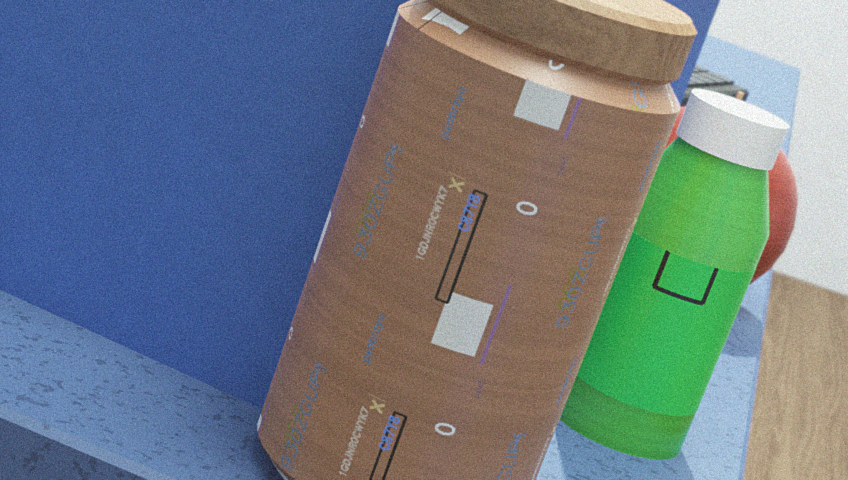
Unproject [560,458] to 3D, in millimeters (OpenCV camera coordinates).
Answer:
(39, 62, 528)

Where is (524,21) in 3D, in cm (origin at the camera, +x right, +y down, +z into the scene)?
(2.2, -4.8, 40.4)

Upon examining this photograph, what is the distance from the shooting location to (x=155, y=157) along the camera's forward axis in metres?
0.486

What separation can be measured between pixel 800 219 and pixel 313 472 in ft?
10.355

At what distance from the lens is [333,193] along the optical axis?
1.552ft

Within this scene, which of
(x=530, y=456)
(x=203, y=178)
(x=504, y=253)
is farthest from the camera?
(x=203, y=178)

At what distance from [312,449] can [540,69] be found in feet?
0.347

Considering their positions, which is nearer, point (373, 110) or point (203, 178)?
point (373, 110)

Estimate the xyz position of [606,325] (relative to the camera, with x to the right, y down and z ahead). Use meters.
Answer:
(0.054, 0.025, 0.546)

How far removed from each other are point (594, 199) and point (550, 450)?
0.134 meters

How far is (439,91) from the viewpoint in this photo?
1.352ft

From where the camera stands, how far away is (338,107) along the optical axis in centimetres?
46.8

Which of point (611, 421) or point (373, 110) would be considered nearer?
point (373, 110)

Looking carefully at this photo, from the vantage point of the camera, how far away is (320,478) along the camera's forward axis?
1.432ft

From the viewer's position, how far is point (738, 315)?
0.740 meters

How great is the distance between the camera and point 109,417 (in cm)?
45.3

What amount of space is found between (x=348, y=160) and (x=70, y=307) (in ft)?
0.344

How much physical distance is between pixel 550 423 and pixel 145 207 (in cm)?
12.5

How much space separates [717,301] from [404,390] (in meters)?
0.145

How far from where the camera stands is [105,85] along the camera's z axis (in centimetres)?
48.6

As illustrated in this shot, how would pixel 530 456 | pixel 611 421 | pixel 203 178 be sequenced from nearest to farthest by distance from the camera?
pixel 530 456
pixel 203 178
pixel 611 421

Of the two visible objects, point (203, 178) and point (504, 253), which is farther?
point (203, 178)

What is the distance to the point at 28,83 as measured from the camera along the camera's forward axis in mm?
493
